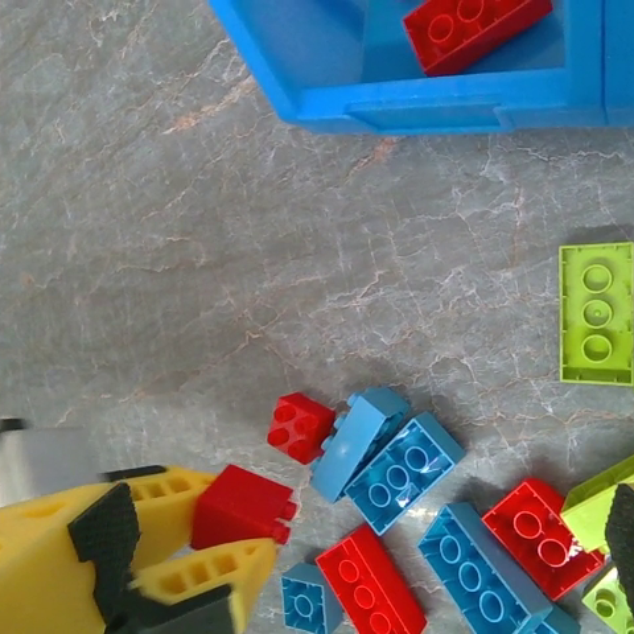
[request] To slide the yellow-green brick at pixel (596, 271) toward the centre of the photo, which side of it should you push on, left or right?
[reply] right
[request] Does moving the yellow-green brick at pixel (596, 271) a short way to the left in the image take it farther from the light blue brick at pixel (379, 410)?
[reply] no
